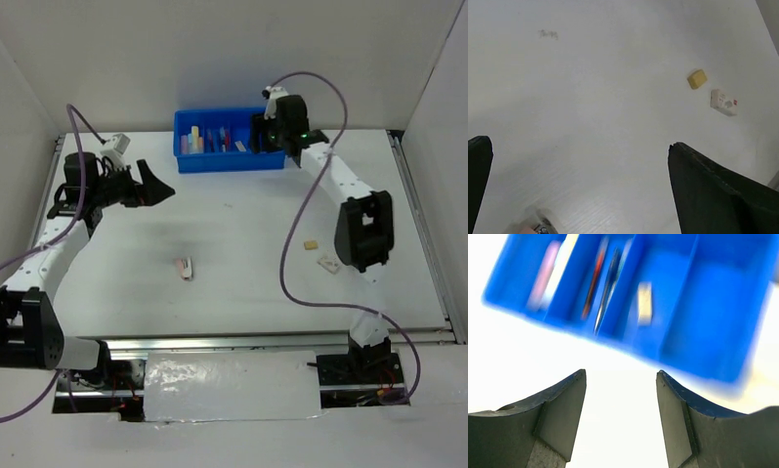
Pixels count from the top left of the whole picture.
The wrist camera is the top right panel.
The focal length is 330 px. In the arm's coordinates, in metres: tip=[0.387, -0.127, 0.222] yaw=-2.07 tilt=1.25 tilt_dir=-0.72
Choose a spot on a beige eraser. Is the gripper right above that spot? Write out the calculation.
Beige eraser: pixel (697, 79)
Going straight down, the gripper lands at: (468, 179)
Offset right in the picture: about 0.338 m
Offset up in the picture: about 0.178 m
Picture right, in the arm's axes = (cos(yaw), sin(yaw)) = (cos(-2.07), sin(-2.07)) = (-0.479, -0.878)
Picture up, in the arm's axes = (-sin(yaw), cos(yaw)) = (0.878, -0.479)
Move = offset right * picture right + offset up * picture up = 0.338 * (-0.479, -0.878) + 0.178 * (0.878, -0.479) = (-0.006, -0.382) m
Goal = tip + move = (0.387, -0.127) + (-0.006, -0.382) = (0.381, -0.509) m
Distance to move = sqrt((-0.006)^2 + (-0.382)^2) = 0.382 m
Lined up (within 0.02 m)? 0.382 >= 0.02, so no
